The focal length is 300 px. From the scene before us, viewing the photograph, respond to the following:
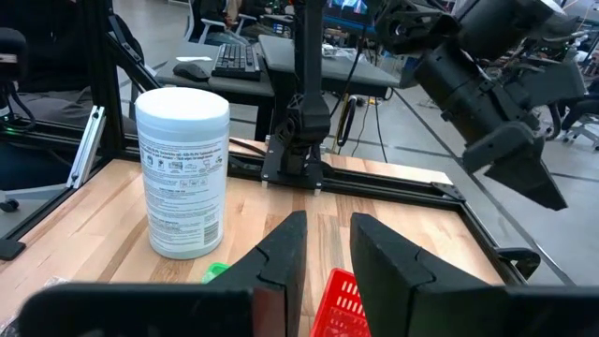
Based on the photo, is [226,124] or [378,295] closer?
[378,295]

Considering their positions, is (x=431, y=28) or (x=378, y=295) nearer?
(x=378, y=295)

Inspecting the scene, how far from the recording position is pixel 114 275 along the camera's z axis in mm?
383

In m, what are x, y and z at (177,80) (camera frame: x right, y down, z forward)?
(-0.357, -0.259, 0.885)

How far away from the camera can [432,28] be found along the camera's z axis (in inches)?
12.49

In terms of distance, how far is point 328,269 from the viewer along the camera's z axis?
0.456 m

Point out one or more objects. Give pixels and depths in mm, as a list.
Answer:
- white round cup [182, 172]: 355 mm

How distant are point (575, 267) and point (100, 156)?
2697 millimetres

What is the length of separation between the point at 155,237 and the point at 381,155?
106.38 inches

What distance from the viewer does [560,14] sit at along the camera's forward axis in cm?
26.7

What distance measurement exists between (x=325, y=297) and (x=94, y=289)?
13.47 inches

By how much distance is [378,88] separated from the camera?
1.039 m

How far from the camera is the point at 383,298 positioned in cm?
7.5

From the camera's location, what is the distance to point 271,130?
1.008m

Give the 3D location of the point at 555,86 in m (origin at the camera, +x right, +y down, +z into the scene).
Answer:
(0.241, -0.078, 0.283)

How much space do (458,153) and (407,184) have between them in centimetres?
308.7

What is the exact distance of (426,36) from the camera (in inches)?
12.82

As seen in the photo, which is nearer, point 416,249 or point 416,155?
point 416,249
